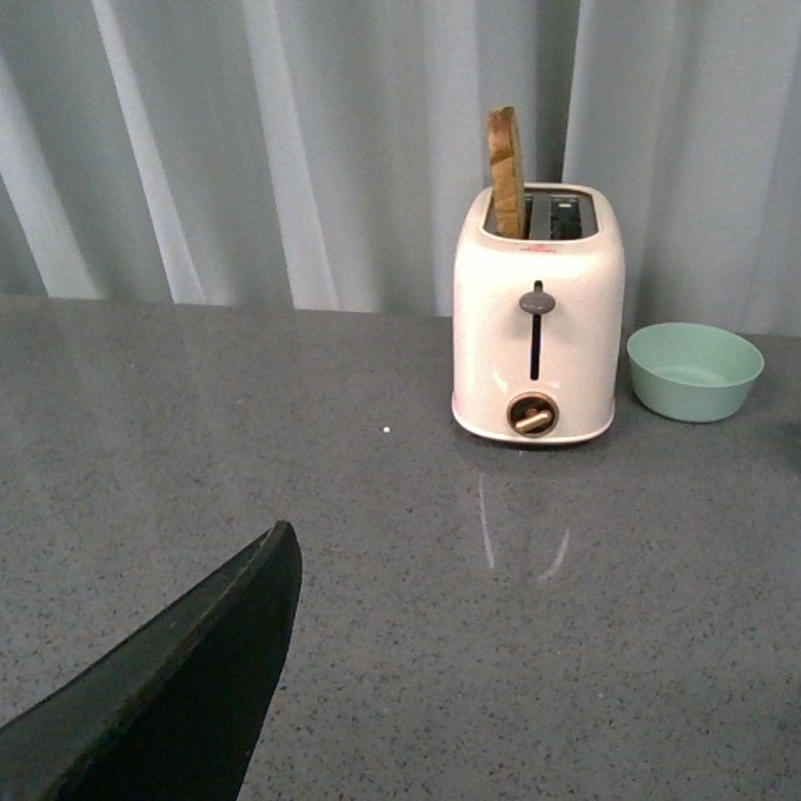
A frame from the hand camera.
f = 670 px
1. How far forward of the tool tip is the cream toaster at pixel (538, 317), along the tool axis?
approx. 359 mm
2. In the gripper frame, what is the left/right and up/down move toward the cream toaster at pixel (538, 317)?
right 18 mm, then down 108 mm
